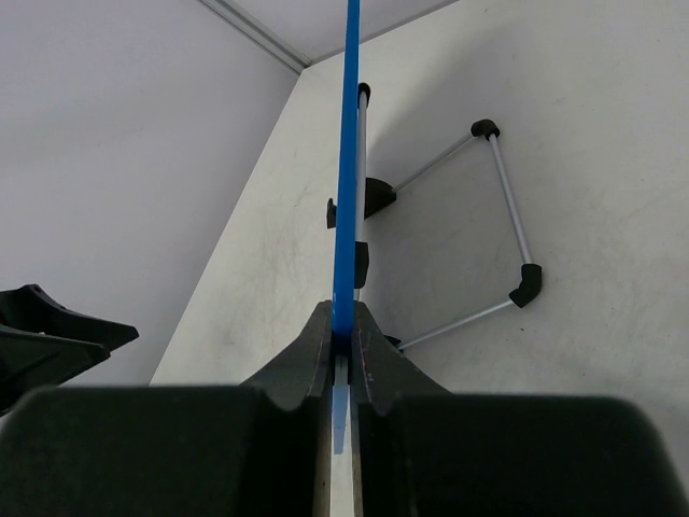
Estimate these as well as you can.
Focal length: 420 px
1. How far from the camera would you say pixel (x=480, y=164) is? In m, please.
Its depth is about 0.316 metres.
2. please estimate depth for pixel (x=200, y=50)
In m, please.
It's 0.732 metres away.
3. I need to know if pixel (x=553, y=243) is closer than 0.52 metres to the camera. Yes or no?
Yes.
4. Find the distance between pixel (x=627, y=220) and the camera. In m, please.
Maybe 0.216 metres.
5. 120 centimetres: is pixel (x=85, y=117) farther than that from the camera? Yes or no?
No.
